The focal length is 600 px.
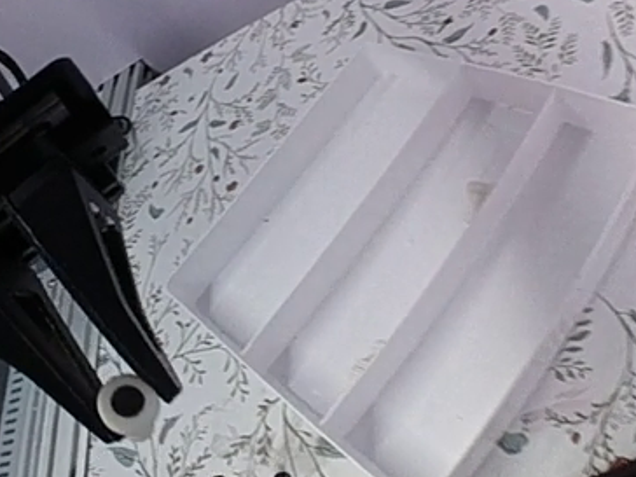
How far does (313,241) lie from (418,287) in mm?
97

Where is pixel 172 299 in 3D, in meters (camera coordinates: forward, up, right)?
(0.486, -0.052, -0.121)

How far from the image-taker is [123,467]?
0.412 m

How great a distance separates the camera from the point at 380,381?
0.350 m

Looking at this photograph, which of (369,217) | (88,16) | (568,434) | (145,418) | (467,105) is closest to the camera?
(145,418)

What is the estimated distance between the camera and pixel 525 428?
0.993 feet

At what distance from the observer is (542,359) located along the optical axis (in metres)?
0.307

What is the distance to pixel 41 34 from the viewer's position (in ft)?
2.345

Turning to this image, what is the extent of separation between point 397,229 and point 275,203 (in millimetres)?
115

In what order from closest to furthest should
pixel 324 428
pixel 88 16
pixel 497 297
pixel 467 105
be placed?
pixel 324 428 < pixel 497 297 < pixel 467 105 < pixel 88 16

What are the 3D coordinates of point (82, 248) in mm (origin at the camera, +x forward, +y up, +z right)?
(160, -3, -66)

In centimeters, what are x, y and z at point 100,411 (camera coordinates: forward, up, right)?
(16.4, -5.2, -6.3)

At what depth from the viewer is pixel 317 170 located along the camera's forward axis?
0.482 metres

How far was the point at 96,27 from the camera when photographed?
0.719 m

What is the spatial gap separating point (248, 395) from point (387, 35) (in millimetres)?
347

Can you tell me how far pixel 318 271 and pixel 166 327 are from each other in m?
0.152

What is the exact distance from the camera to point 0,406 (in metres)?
0.516

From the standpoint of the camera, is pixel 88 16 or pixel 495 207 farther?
pixel 88 16

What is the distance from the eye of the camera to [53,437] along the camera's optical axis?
0.462 metres

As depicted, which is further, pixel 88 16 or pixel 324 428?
pixel 88 16

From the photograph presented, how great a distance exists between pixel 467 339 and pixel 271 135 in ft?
0.920

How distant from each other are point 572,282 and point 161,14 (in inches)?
24.11

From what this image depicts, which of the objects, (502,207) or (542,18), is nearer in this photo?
(502,207)
